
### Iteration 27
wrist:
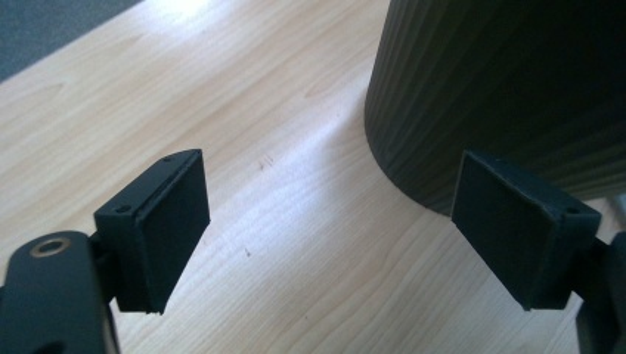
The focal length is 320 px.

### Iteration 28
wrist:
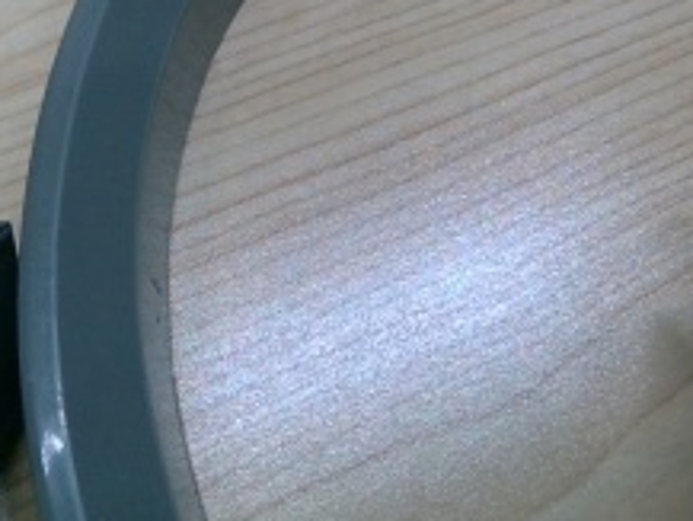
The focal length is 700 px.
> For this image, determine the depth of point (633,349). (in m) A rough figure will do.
0.10 m
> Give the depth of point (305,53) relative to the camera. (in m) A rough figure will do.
0.12 m
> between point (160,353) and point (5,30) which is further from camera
Point (5,30)
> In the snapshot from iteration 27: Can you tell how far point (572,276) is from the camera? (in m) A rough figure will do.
0.07 m
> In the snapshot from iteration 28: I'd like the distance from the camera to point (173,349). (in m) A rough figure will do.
0.10 m
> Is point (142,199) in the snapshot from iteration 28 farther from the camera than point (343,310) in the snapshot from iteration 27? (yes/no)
No
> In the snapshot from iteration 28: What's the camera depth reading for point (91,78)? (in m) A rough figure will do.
0.09 m
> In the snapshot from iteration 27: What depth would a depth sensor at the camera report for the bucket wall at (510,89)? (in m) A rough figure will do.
0.14 m
